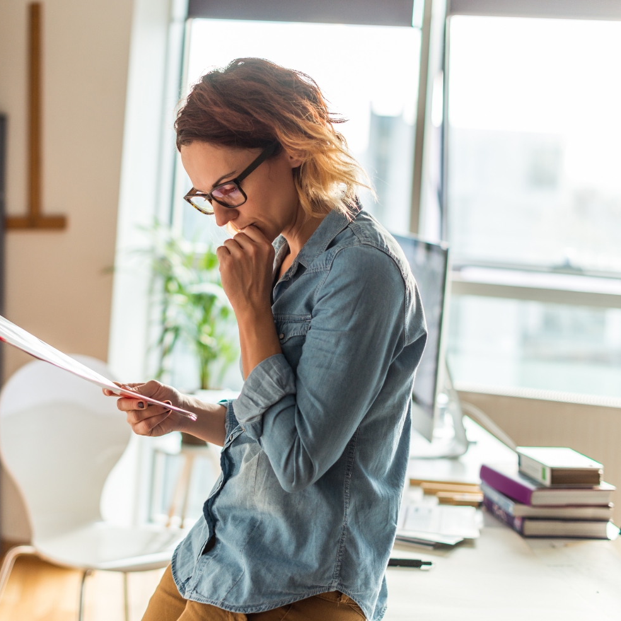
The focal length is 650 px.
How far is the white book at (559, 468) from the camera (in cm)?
152.7
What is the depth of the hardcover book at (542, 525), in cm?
149.3
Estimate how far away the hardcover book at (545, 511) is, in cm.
150.0
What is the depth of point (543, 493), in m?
1.501
